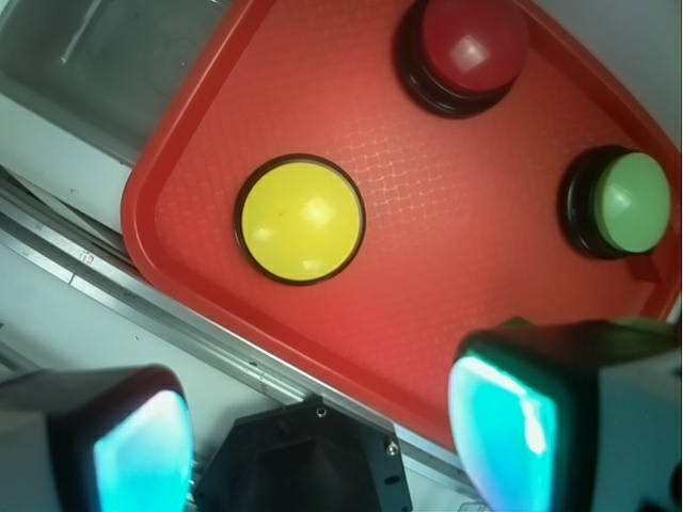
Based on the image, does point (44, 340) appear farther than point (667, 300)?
No

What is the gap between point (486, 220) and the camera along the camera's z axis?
0.831ft

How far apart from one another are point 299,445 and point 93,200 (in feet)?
0.714

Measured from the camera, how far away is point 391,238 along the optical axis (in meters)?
0.248

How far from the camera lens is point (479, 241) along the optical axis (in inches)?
10.04

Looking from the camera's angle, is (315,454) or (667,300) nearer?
(315,454)

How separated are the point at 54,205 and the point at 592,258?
1.313 feet

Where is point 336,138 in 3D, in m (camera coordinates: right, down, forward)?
(0.008, -0.082, 0.235)

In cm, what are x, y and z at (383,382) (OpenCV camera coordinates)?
(4.4, 9.0, 26.1)

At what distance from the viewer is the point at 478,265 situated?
25.7cm

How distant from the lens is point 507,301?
264 mm

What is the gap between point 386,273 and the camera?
9.87 inches

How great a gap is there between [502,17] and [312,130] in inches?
5.39

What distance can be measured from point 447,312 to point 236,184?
0.176 m

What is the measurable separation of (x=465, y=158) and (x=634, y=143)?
15.4cm

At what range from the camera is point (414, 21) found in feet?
0.695

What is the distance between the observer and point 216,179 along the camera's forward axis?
0.231 m

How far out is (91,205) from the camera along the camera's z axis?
0.230 m

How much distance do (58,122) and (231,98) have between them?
11.8cm

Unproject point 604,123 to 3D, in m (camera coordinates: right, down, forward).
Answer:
(0.219, -0.108, 0.255)
